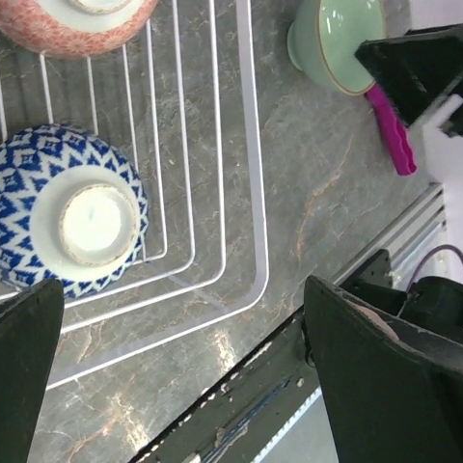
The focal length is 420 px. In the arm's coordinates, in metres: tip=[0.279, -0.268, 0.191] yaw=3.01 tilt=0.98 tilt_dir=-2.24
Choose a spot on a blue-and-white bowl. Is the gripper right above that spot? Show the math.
Blue-and-white bowl: pixel (58, 208)
Going straight down, the gripper lands at: (72, 254)
Gap right in the picture ≈ -0.005 m
Gap up in the picture ≈ 0.025 m
Picture right, in the arm's axes = (cos(yaw), sin(yaw)) = (cos(3.01), sin(3.01)) = (-0.991, 0.131)
Picture up, in the arm's axes = (-sin(yaw), cos(yaw)) = (-0.131, -0.991)
Move = gap right × picture right + gap up × picture up = -0.005 × (-0.991, 0.131) + 0.025 × (-0.131, -0.991) = (0.002, -0.025) m
Target = tip + move = (0.279, -0.268) + (0.002, -0.025) = (0.281, -0.293) m
Distance to move = √(0.002² + (-0.025)²) = 0.025 m
Lined up (within 0.02 m)? 0.025 ≥ 0.02, so no
